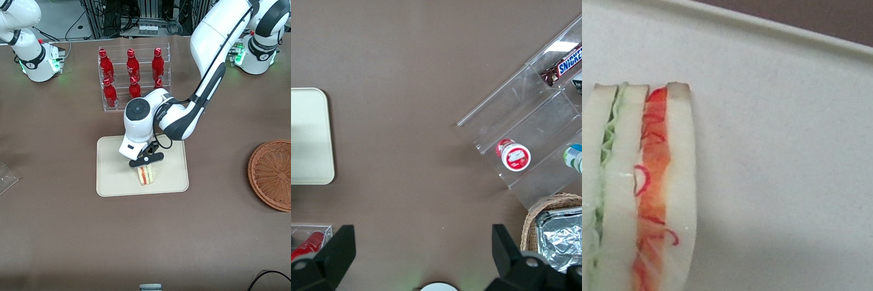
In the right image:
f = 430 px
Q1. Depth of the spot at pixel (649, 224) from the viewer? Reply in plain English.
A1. Maybe 0.128 m.

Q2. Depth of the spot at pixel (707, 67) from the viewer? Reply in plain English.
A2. Maybe 0.218 m.

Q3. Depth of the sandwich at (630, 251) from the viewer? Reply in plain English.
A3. Maybe 0.124 m.

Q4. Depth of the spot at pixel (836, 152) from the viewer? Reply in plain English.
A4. Maybe 0.231 m.

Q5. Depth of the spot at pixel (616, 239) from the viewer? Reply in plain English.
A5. Maybe 0.124 m.

